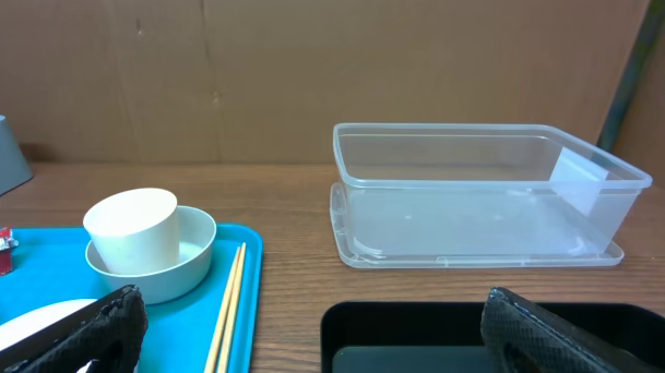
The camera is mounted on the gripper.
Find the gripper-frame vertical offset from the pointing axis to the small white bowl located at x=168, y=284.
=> Shift 15.3 centimetres down.
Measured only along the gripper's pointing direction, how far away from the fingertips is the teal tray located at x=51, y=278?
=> 21.3 centimetres from the fingertips.
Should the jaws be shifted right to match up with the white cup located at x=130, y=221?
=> nope
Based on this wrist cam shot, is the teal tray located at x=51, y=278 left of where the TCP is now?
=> yep
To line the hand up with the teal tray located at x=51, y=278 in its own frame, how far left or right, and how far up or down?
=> Shift 27.2 centimetres left and 17.8 centimetres down.
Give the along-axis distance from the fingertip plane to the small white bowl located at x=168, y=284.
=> About 17.9 centimetres.
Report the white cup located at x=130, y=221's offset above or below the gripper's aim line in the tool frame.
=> It's 9.7 centimetres down in the gripper's frame.
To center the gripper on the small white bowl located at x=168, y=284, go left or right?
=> That's left.
